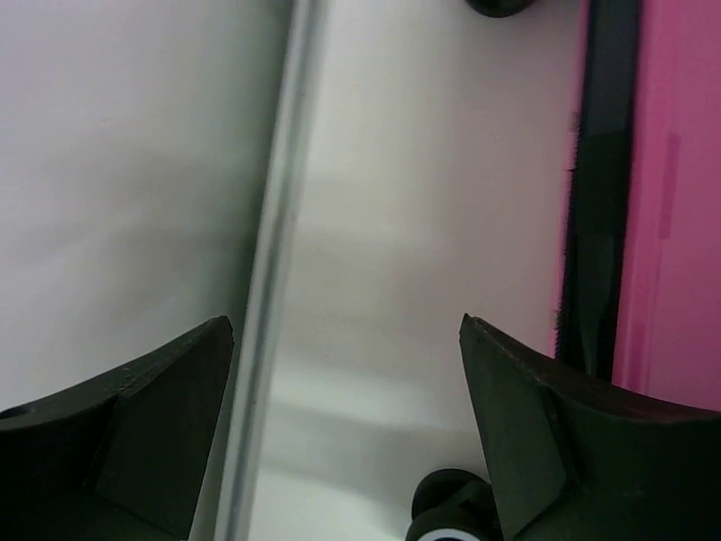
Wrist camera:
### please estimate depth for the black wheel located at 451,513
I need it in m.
0.245 meters

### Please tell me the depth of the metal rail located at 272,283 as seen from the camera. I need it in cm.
30.3 centimeters

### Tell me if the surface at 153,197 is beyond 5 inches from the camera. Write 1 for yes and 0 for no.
1

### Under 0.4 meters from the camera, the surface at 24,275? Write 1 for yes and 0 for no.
1

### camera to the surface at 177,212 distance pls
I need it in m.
0.291 meters

